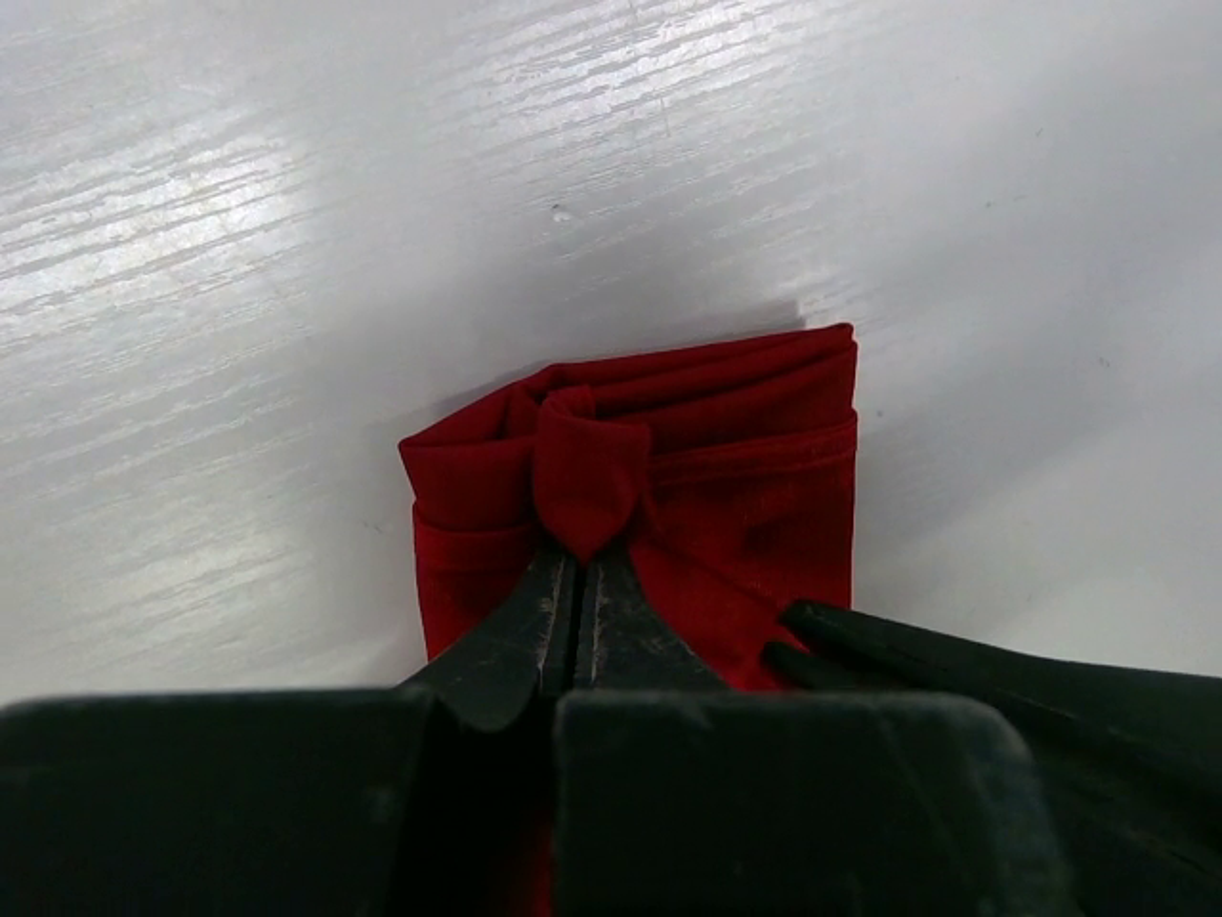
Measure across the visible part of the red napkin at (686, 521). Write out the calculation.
Actual size ≈ 9.3 cm
Edges: (418, 557), (853, 500)
Apparent size = √((853 - 418)² + (557 - 500)²) = 439 px
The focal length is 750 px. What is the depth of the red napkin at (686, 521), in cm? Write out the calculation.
Depth = focal length × actual size / apparent size = 750 × 9.3 / 439 = 15.9 cm
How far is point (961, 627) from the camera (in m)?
0.206
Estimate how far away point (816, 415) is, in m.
0.155
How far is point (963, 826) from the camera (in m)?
0.030
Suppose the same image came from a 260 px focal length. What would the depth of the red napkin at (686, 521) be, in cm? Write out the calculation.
Depth = focal length × actual size / apparent size = 260 × 9.3 / 439 = 5.5 cm
